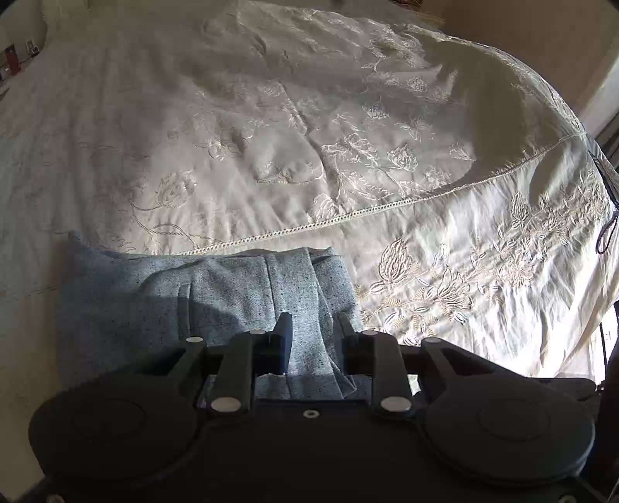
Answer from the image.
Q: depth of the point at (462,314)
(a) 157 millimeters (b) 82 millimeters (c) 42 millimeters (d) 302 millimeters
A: d
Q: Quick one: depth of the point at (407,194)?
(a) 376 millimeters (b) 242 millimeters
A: a
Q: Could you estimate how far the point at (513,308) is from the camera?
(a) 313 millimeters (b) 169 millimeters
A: a
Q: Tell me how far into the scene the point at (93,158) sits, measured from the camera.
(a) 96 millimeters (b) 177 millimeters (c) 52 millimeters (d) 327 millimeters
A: d
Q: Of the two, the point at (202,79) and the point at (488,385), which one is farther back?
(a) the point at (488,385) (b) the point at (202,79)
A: b
